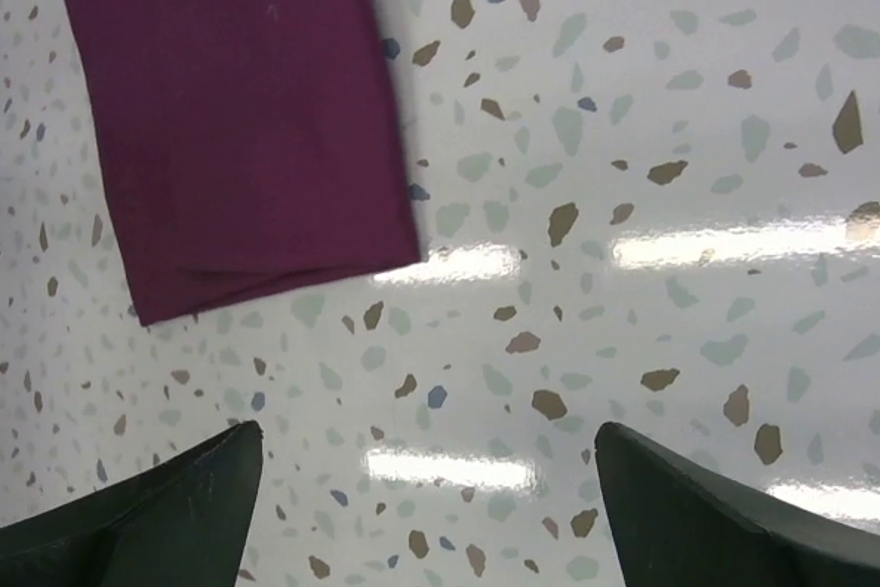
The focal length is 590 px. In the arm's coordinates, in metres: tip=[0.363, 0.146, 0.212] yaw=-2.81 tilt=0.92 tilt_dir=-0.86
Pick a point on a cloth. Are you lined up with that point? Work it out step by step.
Cloth: pixel (246, 119)
Spot straight below the gripper: (588, 382)
Error right in the picture: about -0.216 m
Error up in the picture: about 0.169 m
Picture right, in the arm's axes = (cos(yaw), sin(yaw)) = (cos(-2.81), sin(-2.81)) = (-0.946, -0.326)
Picture up, in the arm's axes = (-sin(yaw), cos(yaw)) = (0.326, -0.946)
Move = error right * picture right + error up * picture up = -0.216 * (-0.946, -0.326) + 0.169 * (0.326, -0.946) = (0.259, -0.089) m
New position = tip + move = (0.363, 0.146) + (0.259, -0.089) = (0.622, 0.057) m
Length of the move = sqrt(0.259^2 + (-0.089)^2) = 0.274 m
Lined up (within 0.02 m)? 0.274 >= 0.02, so no
